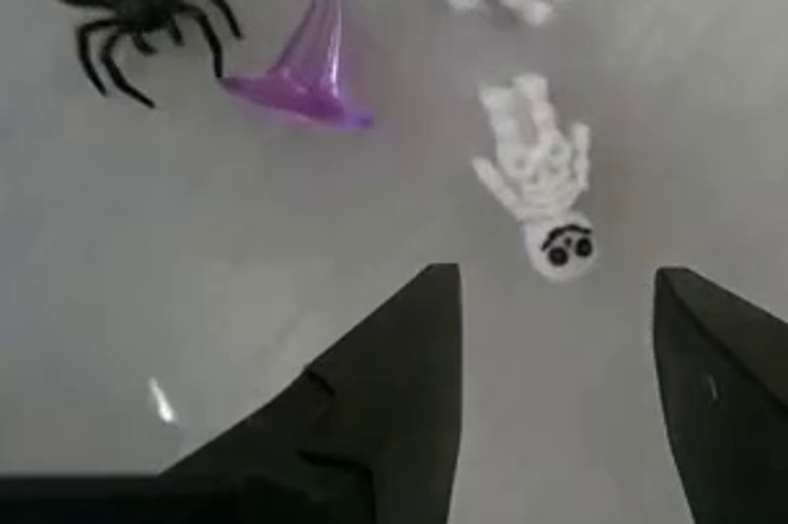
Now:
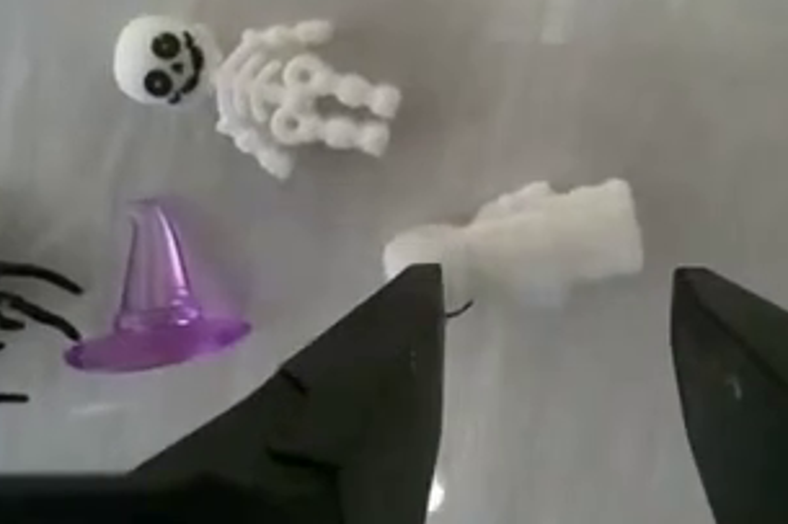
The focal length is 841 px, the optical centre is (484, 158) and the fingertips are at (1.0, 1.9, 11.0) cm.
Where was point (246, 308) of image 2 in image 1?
[374, 106]
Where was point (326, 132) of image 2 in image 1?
out of view
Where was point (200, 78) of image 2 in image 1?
out of view
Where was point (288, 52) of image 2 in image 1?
out of view
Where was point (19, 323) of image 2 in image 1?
[182, 39]
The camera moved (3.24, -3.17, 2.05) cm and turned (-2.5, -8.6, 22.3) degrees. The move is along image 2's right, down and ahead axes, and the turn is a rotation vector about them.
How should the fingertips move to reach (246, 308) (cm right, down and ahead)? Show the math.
In image 1: (374, 106)
Lens distortion: small
Corrected for the turn = (374, 106) rotated by (2.5, 8.6, -22.3) degrees = (479, 92)
Parallax in x = 479 − 246 = 233 px
Pixels from centre = 479 − 484 = -5 px
Depth = (focal length × move right − pixels from centre × move ahead) ÷ parallax = (841 × 3.24 − (-5) × 2.05) ÷ 233 = (2724.84 − (-10.25)) ÷ 233 = 2735.09 ÷ 233 = 11.7 cm
Right of the camera = (x − centre x) × depth ÷ focal length = (246 − 484) × 11.7 ÷ 841 = -3.3 cm
Down from the camera = (y − centre y) × depth ÷ focal length = (308 − 158) × 11.7 ÷ 841 = 2.1 cm
From the fingertips = (right, down, depth) − fingertips = (-3.3, 2.1, 11.7) − (1.0, 1.9, 11.0) = (-4.3, 0.2, 0.7) cm
Is that point where the fingertips would close? maybe
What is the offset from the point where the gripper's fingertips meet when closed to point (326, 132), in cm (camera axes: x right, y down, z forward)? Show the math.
In image 1: out of view, so can't triangulate
Depth by eye ≈ 10.7 cm
Right of the camera = (x − centre x) × depth ÷ focal length = (326 − 484) × 10.7 ÷ 841 = -2.0 cm
Down from the camera = (y − centre y) × depth ÷ focal length = (132 − 158) × 10.7 ÷ 841 = -0.3 cm
From the fingertips = (right, down, depth) − fingertips = (-2.0, -0.3, 10.7) − (1.0, 1.9, 11.0) = (-3.0, -2.2, -0.3) cm
Is that point where the fingertips would close? no
